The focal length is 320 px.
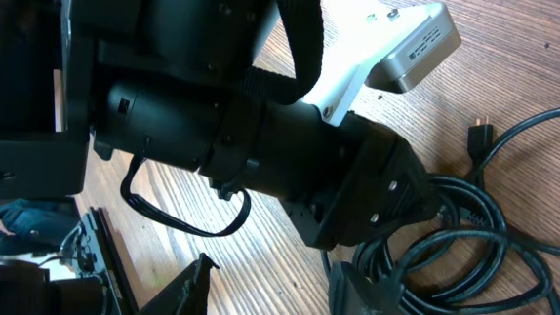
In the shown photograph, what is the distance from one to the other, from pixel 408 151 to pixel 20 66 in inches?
6.43

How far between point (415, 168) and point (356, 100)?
0.141 metres

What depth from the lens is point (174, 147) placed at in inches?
5.36

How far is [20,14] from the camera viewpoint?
11.2 centimetres

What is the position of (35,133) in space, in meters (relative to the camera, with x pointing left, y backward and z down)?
(0.080, -0.100, -0.008)

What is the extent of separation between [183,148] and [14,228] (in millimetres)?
2219

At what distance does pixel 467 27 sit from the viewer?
256mm

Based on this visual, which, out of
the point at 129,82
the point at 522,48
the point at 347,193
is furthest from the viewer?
the point at 522,48

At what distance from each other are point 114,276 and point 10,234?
75.78 inches

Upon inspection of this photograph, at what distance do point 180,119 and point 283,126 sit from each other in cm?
4.6

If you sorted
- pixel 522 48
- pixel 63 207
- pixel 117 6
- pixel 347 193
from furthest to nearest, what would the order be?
pixel 63 207
pixel 522 48
pixel 347 193
pixel 117 6

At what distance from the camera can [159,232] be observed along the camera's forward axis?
0.409 meters

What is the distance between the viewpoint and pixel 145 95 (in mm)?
125

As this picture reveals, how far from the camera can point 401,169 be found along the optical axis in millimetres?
160

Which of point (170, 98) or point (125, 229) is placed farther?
point (125, 229)

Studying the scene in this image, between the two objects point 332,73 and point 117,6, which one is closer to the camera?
point 117,6

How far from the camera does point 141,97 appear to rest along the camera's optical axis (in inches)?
4.89

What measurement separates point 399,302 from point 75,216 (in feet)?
6.781

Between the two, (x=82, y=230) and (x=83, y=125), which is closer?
(x=83, y=125)

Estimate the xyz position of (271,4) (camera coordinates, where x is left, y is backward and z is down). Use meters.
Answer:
(0.003, -0.108, -0.052)

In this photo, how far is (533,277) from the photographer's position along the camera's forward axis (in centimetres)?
20.2

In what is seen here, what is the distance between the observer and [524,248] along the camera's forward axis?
0.201m

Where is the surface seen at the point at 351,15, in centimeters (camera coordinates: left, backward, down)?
(-4.1, -18.0, -8.1)
